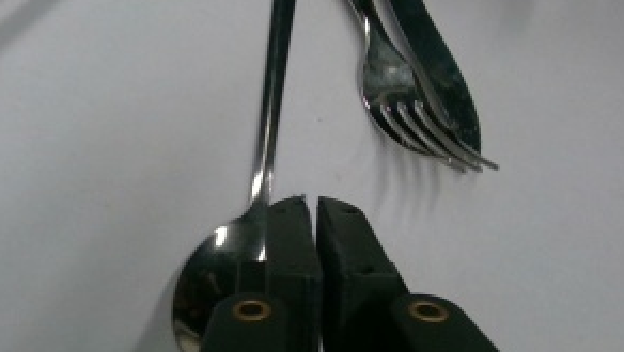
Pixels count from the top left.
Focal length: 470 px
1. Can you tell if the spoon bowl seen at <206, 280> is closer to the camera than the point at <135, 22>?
Yes
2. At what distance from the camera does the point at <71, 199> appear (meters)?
Approx. 0.128 meters
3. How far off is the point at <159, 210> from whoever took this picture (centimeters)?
Approx. 13.2 centimeters
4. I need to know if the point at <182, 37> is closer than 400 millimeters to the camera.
Yes
